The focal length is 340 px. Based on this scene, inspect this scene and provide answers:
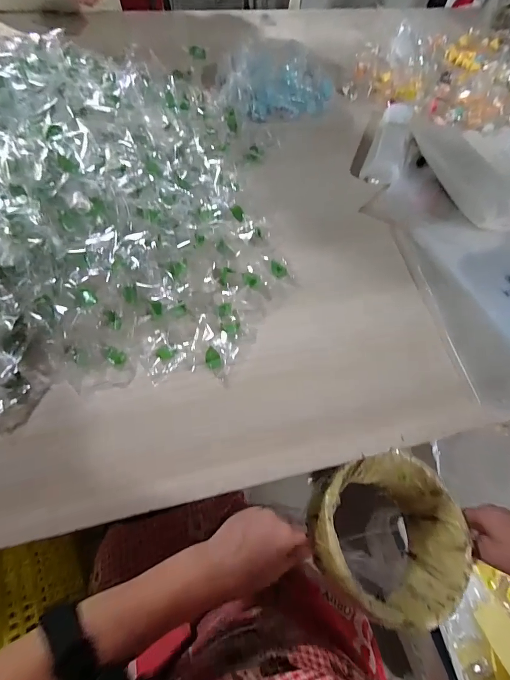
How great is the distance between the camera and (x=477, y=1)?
1.310m

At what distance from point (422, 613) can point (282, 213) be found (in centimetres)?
55.8

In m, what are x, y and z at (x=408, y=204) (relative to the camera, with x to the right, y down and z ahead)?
(0.266, -0.235, 0.585)

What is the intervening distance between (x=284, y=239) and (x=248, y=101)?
331 millimetres

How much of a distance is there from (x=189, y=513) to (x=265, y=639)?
181 mm

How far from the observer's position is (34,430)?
0.388 meters

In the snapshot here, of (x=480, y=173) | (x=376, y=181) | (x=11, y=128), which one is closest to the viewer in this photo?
(x=11, y=128)

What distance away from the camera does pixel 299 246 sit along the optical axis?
53.6cm

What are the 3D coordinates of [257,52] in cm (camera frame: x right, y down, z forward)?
(0.4, -55.5, 65.3)

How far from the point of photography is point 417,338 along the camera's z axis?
476mm

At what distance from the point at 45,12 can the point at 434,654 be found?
173.8 cm

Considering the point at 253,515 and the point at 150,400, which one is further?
the point at 150,400

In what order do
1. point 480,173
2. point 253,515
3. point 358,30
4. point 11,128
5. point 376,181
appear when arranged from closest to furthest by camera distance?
point 253,515 → point 11,128 → point 480,173 → point 376,181 → point 358,30

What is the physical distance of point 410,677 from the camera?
835 mm

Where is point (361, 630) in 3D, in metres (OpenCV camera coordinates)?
(0.137, 0.373, 0.434)

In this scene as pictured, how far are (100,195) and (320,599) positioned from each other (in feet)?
1.983

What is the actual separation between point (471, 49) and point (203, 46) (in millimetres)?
651

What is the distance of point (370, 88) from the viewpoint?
736 mm

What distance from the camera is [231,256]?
516 mm

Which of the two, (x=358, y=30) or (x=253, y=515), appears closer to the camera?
(x=253, y=515)

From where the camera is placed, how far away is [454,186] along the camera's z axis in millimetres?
557

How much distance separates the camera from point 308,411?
48.0 cm

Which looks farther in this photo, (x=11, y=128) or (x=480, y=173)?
(x=480, y=173)
